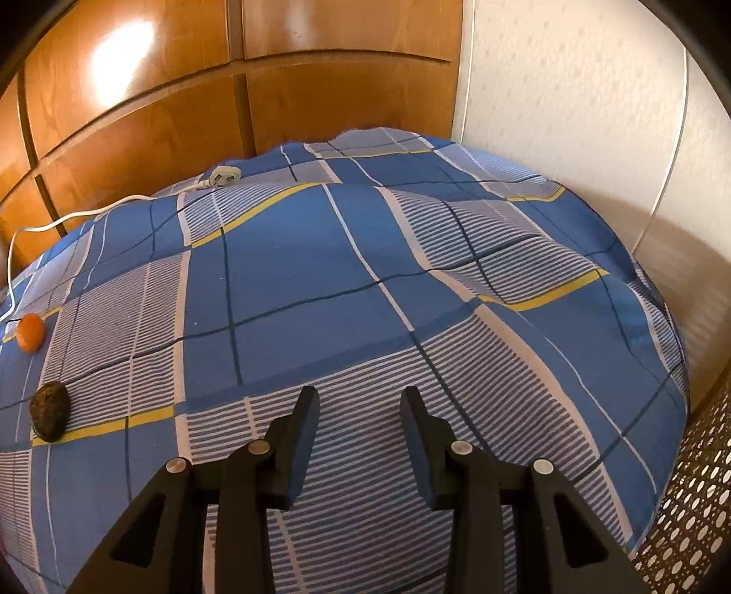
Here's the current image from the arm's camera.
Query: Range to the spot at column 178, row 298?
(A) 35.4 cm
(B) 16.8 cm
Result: B
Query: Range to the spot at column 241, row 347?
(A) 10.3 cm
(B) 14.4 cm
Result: B
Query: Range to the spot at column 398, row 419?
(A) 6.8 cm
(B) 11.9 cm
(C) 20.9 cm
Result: B
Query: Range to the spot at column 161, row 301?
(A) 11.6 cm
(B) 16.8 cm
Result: B
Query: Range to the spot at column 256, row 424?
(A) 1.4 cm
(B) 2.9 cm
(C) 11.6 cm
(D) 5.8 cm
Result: C
